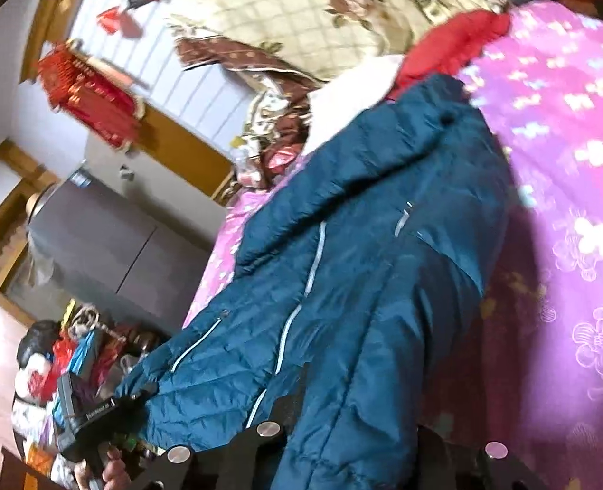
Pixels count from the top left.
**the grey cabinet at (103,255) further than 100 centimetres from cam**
Yes.

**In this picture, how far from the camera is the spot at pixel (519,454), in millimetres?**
101 millimetres.

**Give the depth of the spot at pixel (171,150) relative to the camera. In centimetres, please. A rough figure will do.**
155 centimetres.

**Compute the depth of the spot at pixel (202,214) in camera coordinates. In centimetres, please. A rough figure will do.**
194 centimetres.

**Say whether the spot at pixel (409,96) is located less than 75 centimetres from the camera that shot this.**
Yes.

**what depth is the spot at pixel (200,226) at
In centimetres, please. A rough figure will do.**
202 centimetres.

